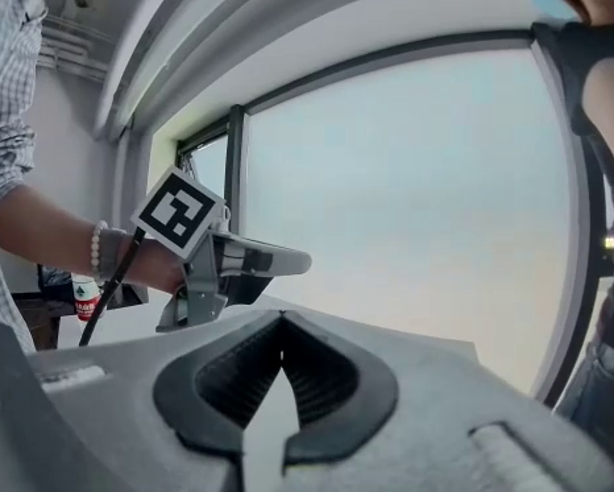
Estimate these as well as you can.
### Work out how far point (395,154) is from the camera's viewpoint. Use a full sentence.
The distance between the camera and point (395,154) comes out to 75.7 cm.

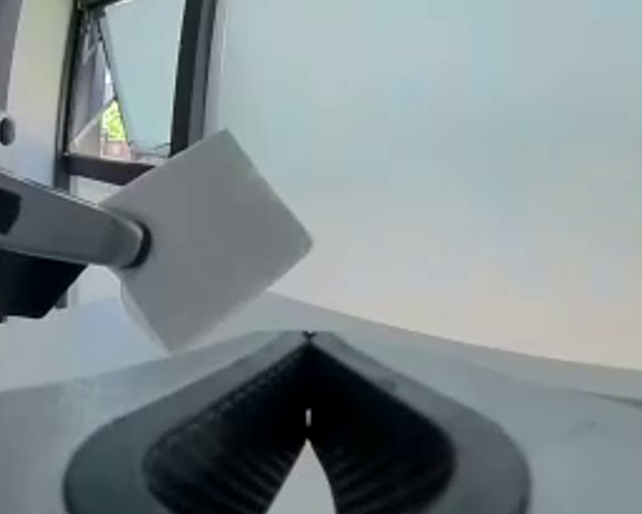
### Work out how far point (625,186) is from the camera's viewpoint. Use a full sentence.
The distance between the camera and point (625,186) comes out to 69.8 cm.

